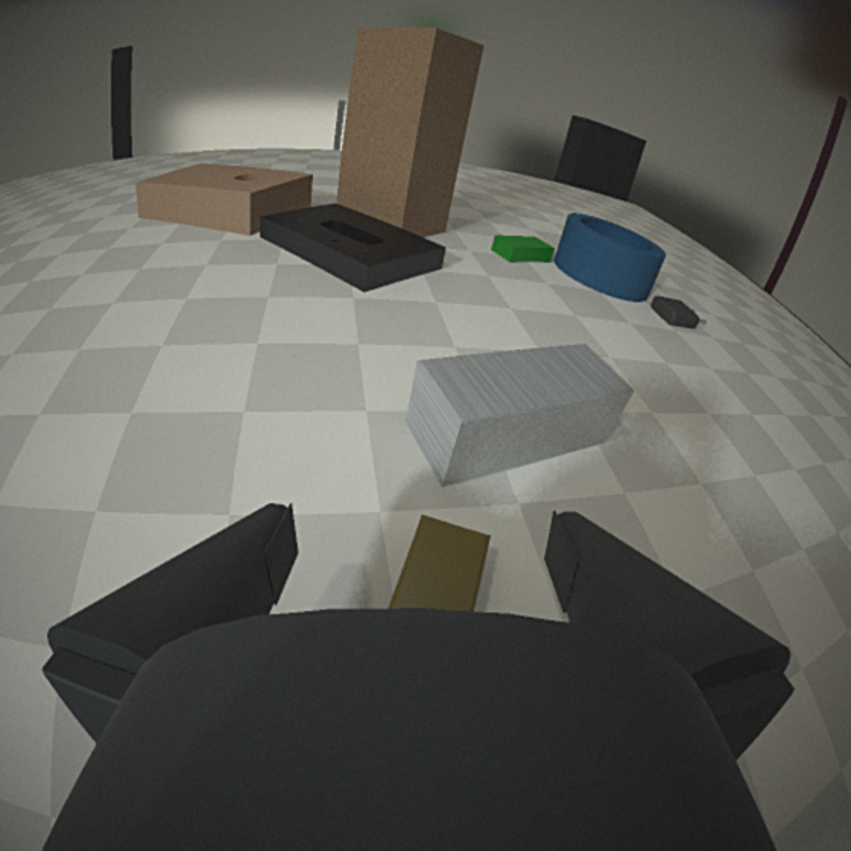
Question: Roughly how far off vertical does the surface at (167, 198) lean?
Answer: About 0 deg.

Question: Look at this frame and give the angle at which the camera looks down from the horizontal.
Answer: About 42 deg.

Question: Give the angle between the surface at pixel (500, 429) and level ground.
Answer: About 90 deg.

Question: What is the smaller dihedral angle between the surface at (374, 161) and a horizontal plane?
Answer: About 90 deg.

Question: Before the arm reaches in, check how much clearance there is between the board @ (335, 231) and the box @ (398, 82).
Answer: About 0.7 centimeters.

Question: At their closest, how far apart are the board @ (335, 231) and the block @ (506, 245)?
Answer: About 7.7 centimeters.

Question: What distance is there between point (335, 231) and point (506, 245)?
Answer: About 15.3 centimeters.

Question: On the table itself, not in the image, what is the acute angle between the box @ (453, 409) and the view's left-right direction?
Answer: About 24 deg.

